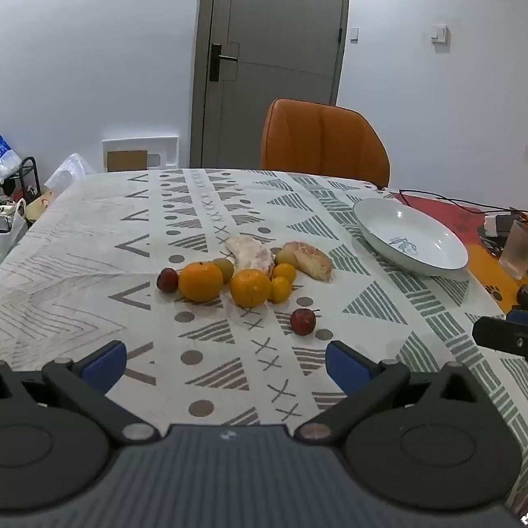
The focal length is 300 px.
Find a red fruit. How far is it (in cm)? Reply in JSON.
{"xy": [301, 319], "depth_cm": 26.5}
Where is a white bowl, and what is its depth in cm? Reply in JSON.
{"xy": [405, 235], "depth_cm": 44.4}
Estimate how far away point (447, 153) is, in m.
0.863
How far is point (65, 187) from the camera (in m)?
1.446
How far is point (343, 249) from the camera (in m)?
0.398
